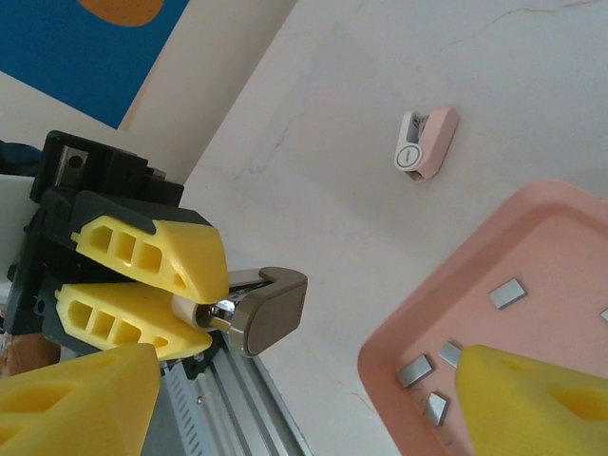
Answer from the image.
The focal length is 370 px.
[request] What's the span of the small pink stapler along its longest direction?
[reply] ~6.0 centimetres
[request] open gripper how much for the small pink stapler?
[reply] ~4.2 centimetres
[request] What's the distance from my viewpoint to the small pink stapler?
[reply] ~31.6 centimetres
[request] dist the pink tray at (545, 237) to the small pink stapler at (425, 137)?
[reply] ~12.3 centimetres
